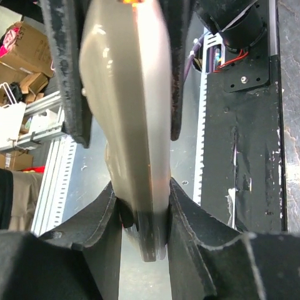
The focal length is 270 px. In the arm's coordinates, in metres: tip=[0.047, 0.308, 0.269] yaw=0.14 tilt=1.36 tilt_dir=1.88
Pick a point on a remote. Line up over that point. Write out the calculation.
Remote: at (127, 93)
Going straight down, the gripper lands at: (272, 230)
Offset right in the image ~ 0.052 m, after correcting for the viewing angle (in raw pixels, the point is left of the landing spot)
Offset up in the image ~ -0.006 m, after correcting for the viewing angle (in raw pixels, the point is above the landing spot)
Image right, in the arm's axes = (cos(yaw), sin(yaw)) = (cos(0.14), sin(0.14)) = (0.990, 0.140)
Image up, in the arm's axes = (-sin(yaw), cos(yaw)) = (-0.140, 0.990)
Move = offset right * image right + offset up * image up = 0.052 * (0.990, 0.140) + (-0.006) * (-0.140, 0.990) = (0.052, 0.001) m
Target = tip + move = (0.047, 0.308) + (0.052, 0.001) = (0.099, 0.309) m
Distance to move = sqrt(0.052**2 + 0.001**2) = 0.052 m
Lined up to begin with (within 0.02 m)? 0.052 >= 0.02, so no
